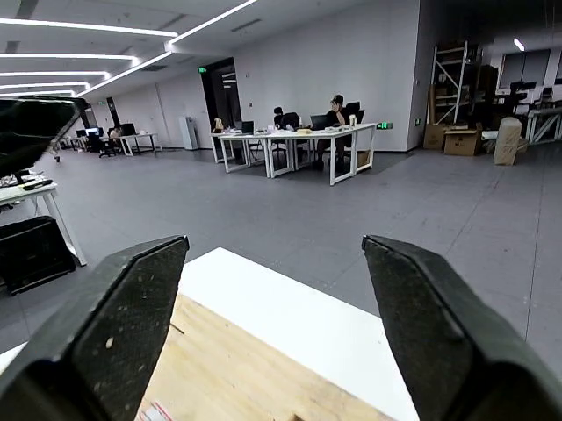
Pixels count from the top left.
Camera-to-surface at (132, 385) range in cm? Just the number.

7.0

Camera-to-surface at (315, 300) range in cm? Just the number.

47.1

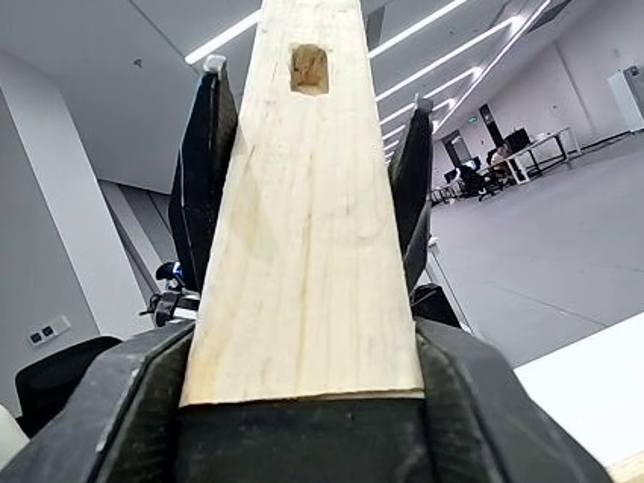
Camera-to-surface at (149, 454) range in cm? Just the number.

6.0

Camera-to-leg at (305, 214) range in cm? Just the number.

9.8

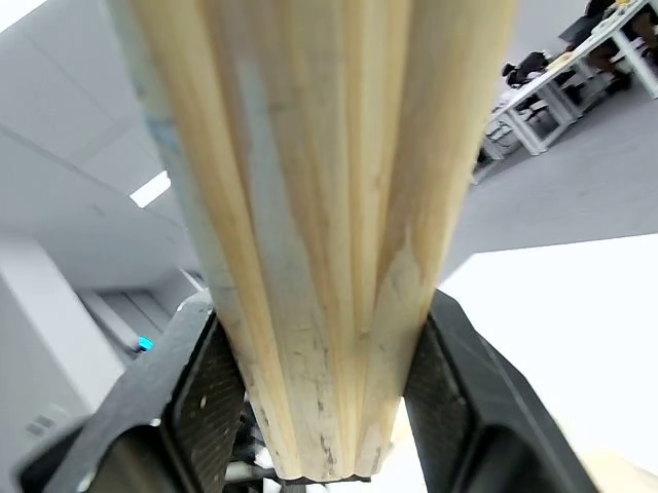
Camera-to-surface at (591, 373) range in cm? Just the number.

31.3

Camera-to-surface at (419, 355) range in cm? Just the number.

7.1

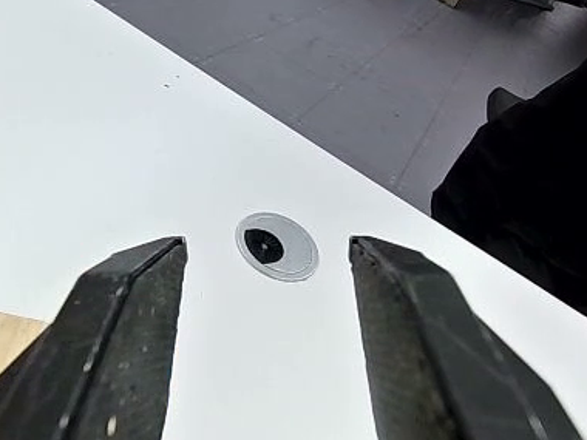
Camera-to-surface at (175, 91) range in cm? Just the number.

38.5

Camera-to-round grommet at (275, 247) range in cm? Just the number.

30.7

